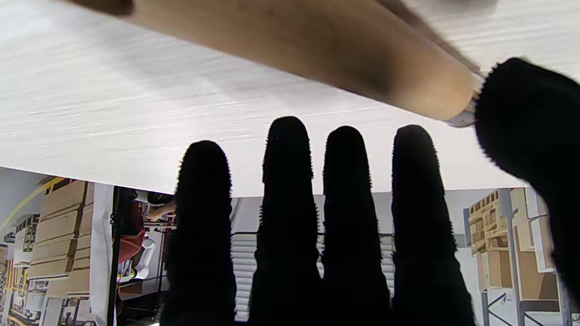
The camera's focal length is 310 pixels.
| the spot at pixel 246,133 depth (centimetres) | 22.4 |
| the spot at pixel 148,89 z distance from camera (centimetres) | 15.4 |
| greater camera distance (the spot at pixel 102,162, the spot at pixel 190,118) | spot at pixel 102,162 |
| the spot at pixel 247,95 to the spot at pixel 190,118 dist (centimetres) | 5.2 |
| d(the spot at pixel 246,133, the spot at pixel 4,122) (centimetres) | 15.6 |
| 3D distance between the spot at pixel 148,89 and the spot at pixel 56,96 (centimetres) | 5.2 |
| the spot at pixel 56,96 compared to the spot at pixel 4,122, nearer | spot at pixel 56,96 |
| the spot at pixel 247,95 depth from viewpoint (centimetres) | 16.3 |
